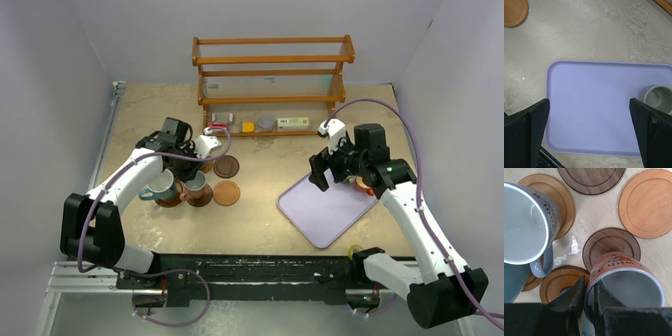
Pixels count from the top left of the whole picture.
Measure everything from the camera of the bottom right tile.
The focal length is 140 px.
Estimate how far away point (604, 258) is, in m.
0.161
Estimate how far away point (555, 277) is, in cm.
23.1
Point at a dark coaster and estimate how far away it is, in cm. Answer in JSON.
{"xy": [610, 244], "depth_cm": 21.0}
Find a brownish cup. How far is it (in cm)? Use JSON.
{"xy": [625, 283], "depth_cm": 17.9}
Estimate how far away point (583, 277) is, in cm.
13.6
